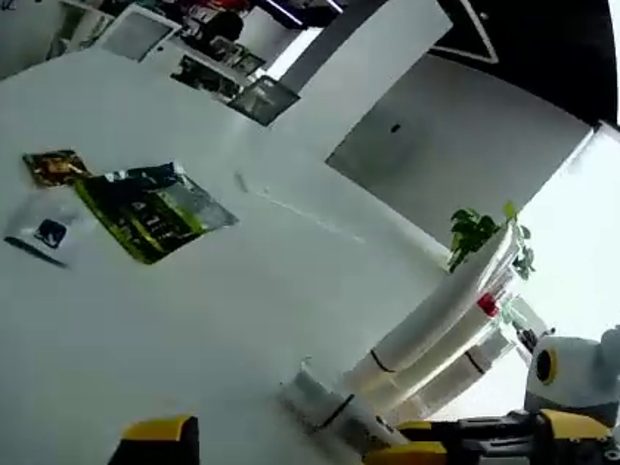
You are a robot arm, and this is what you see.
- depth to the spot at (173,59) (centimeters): 176.0
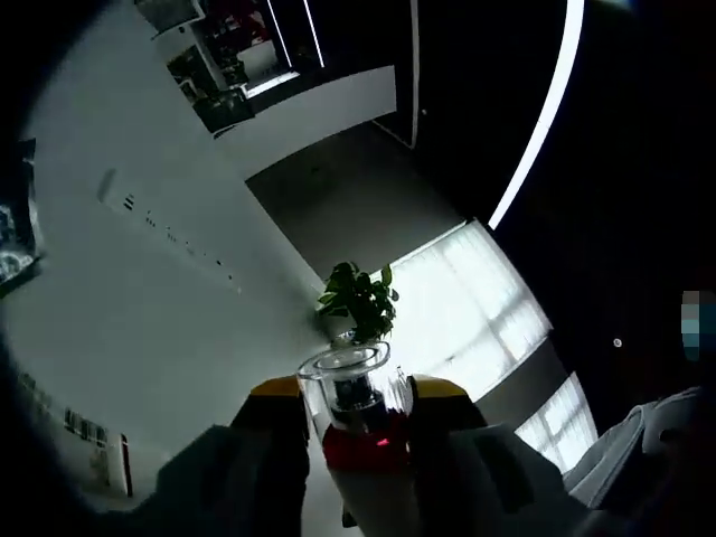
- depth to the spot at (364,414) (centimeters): 8.4
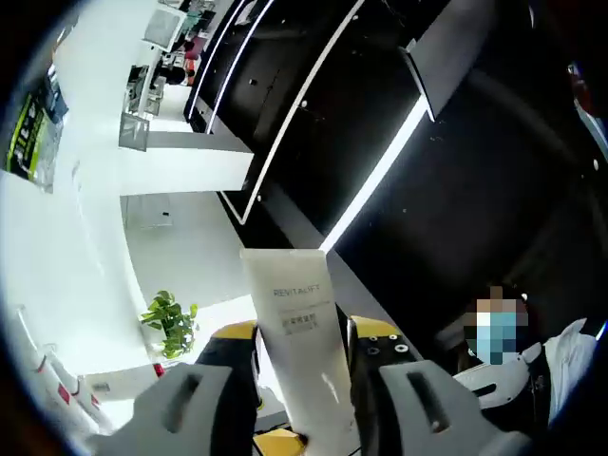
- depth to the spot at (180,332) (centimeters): 74.3
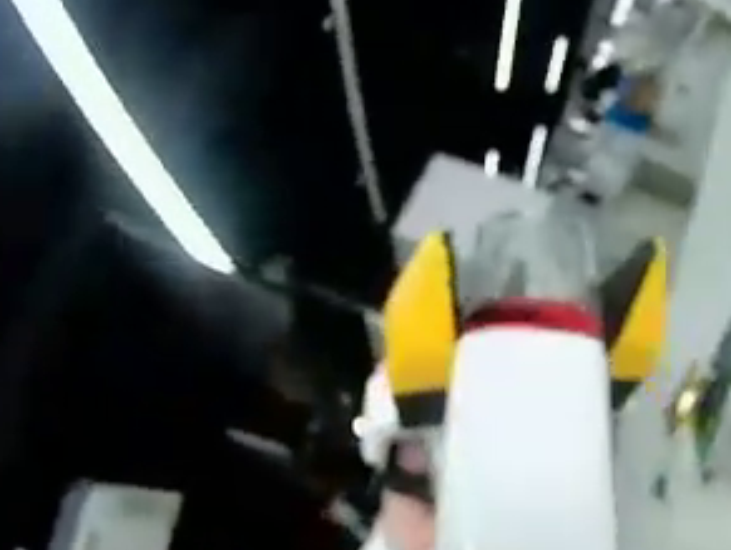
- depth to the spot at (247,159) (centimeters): 330.0
